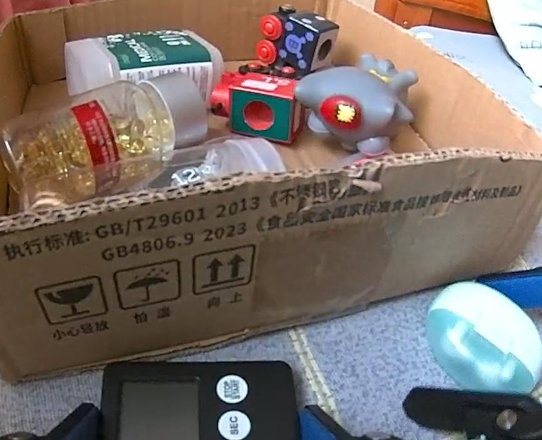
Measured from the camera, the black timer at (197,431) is 135 mm away.
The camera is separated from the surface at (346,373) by 176 mm.
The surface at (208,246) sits 137 mm from the camera.
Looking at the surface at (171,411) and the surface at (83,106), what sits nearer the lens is the surface at (171,411).
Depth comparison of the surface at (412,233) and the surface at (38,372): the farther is the surface at (412,233).
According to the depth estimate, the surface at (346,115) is 217 mm from the camera.
